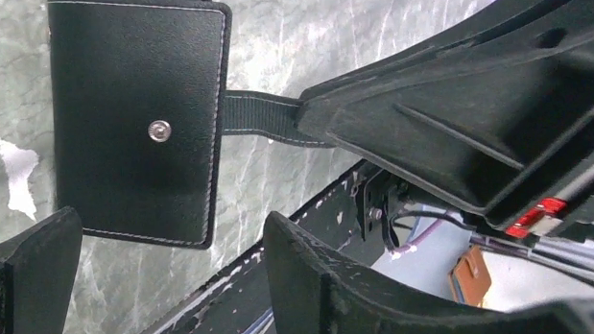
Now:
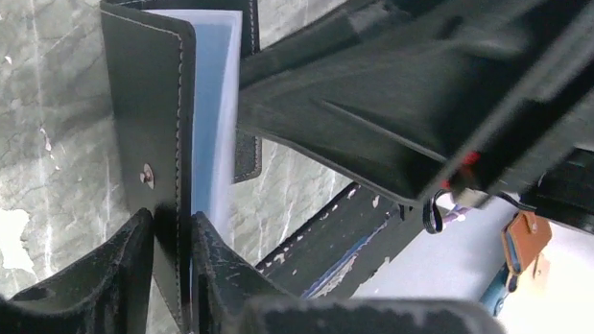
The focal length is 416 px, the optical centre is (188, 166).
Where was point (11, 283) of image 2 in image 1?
[12, 225]
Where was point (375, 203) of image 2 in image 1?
[339, 219]
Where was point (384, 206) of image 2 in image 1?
[346, 224]
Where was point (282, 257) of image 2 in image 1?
[258, 257]
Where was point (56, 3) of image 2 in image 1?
out of view
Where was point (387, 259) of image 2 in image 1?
hidden
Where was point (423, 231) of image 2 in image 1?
[381, 258]
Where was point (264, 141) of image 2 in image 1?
[245, 134]
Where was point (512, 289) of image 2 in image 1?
hidden
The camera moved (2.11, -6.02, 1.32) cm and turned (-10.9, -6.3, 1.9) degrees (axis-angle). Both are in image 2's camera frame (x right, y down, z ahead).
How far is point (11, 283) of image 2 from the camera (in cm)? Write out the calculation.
Match in image 1: (12, 225)
Lens distortion: small
Without the rotation = (12, 225) rotated by (10.9, 6.3, -1.9) degrees = (66, 149)
Shift in y = 149 - 283 = -134 px
Pixels from centre = 149 - 166 = -17 px
Depth = (focal length * move down - pixels from centre * move ahead) / shift = (416 * (-6.02) - (-17) * 1.32) / (-134) = (-2504.32 - (-22.44)) / (-134) = -2481.88 / (-134) = 18.5 cm
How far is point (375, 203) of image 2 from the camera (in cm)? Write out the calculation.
Match in image 1: (339, 219)
Lens distortion: small
Without the rotation = (339, 219) rotated by (10.9, 6.3, -1.9) degrees = (393, 134)
Shift in y = 134 - 203 = -69 px
Pixels from centre = 134 - 166 = -32 px
Depth = (focal length * move down - pixels from centre * move ahead) / shift = (416 * (-6.02) - (-32) * 1.32) / (-69) = (-2504.32 - (-42.24)) / (-69) = -2462.08 / (-69) = 35.7 cm
